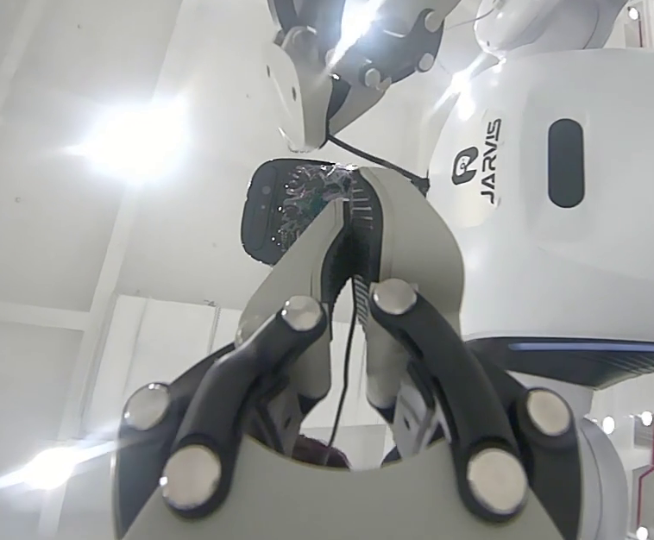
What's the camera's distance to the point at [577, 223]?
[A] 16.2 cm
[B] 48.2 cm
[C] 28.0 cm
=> [C]
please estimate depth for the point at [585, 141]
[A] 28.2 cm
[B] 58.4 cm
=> [A]
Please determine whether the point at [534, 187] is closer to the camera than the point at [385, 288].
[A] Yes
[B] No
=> [B]
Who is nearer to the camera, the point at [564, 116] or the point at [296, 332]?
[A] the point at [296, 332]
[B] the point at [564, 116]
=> [A]
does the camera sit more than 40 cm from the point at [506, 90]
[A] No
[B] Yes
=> [A]
